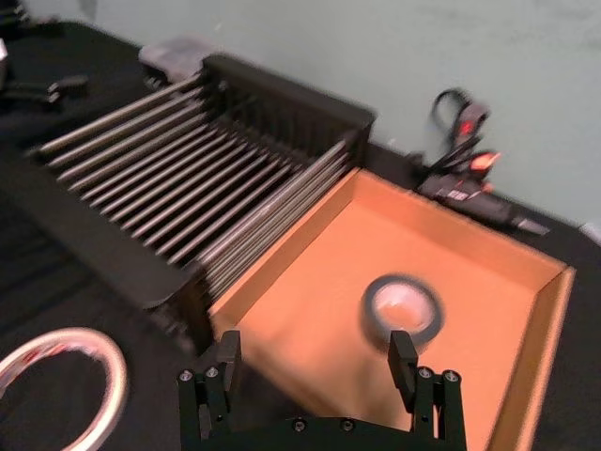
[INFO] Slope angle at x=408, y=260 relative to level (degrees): 0
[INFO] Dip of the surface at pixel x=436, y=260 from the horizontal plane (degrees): 0
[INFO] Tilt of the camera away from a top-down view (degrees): 44
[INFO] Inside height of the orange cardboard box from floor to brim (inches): 1.5
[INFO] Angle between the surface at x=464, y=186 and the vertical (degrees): 42
